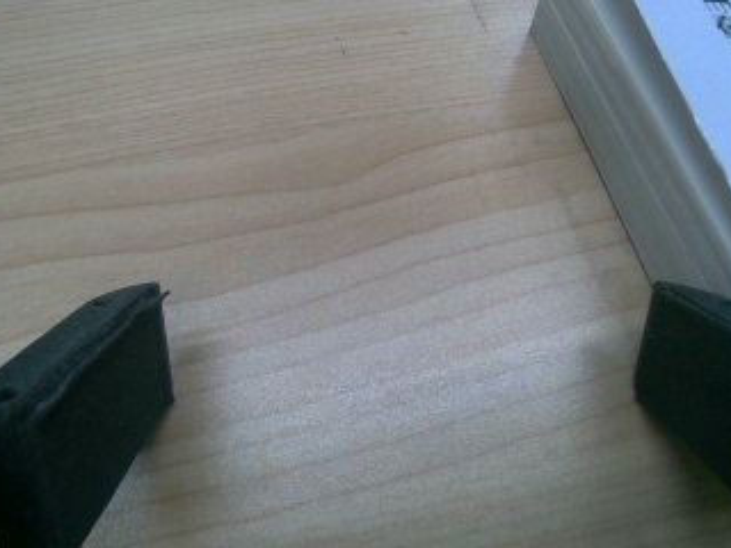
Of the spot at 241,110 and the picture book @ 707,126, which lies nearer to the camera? the picture book @ 707,126
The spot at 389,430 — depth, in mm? 95 mm
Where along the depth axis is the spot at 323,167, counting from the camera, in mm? 122 mm
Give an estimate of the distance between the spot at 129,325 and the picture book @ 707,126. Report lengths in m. 0.107 m
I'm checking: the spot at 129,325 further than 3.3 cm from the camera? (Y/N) Y
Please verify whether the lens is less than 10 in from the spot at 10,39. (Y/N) Y
